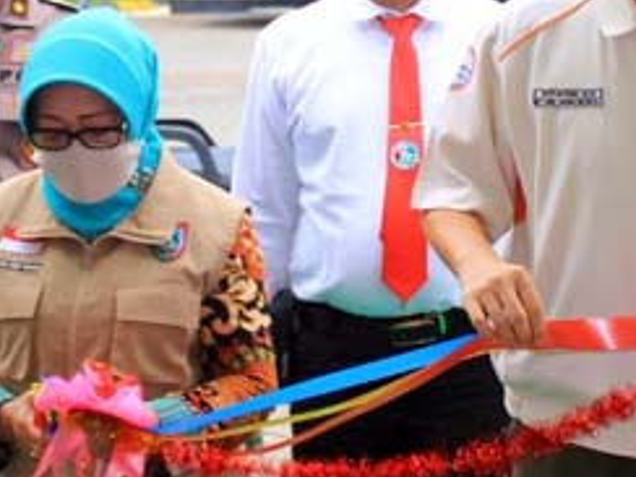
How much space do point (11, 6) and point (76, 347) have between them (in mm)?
1185

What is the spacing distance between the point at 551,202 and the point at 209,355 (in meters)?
0.63

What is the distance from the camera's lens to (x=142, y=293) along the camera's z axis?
3.71 meters

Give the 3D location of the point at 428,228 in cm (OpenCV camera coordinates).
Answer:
(17, -2, 357)

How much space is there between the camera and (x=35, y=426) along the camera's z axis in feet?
11.8

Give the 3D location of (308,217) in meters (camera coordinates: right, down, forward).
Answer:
(-0.02, -0.04, 4.75)

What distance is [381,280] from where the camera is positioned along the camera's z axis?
4.62m

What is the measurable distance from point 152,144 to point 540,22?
675 mm

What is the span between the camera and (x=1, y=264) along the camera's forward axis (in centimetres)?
378

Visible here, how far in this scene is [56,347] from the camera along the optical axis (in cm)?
374

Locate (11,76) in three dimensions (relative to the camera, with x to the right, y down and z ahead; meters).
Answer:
(-0.59, -0.31, 4.60)

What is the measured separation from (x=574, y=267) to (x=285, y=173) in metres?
1.38

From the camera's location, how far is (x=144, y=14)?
27.5 metres

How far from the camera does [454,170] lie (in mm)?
3617

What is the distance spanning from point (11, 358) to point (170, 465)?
314 millimetres

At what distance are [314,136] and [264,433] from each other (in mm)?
928

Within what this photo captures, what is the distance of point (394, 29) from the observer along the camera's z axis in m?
4.79

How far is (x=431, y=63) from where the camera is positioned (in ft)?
15.6
